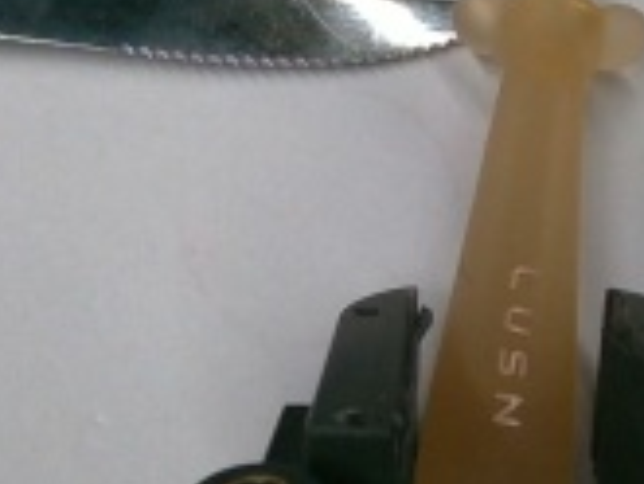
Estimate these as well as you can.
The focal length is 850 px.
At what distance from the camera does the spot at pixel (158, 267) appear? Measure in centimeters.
12.0
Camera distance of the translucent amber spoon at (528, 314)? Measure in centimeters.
8.4
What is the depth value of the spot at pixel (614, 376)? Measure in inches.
3.2
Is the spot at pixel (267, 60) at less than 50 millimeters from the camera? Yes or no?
no
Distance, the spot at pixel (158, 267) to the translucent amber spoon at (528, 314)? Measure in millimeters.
56
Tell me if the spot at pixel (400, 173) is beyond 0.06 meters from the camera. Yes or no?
yes
